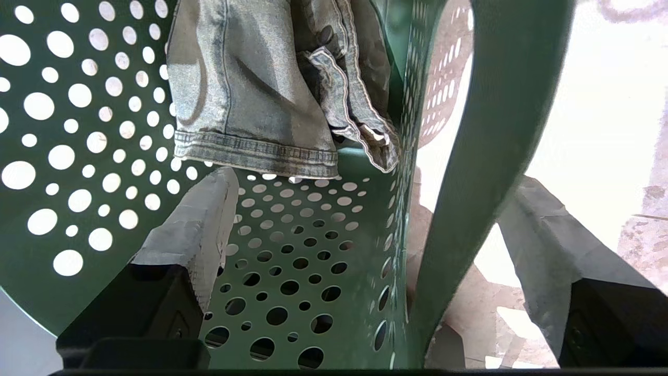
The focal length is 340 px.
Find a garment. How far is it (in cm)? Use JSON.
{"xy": [251, 123], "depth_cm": 31.6}
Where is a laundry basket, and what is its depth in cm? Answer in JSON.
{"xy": [307, 312], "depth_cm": 28.9}
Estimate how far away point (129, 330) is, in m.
0.06
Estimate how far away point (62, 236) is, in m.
0.27
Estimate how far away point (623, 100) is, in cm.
35.3
